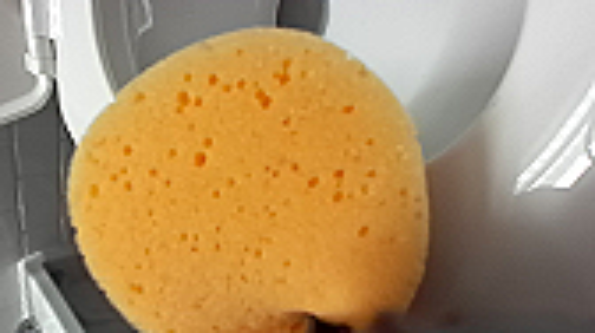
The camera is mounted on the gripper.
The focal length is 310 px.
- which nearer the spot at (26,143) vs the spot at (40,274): the spot at (26,143)
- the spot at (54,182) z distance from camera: 71.0 cm
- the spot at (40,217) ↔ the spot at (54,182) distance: 9.8 cm
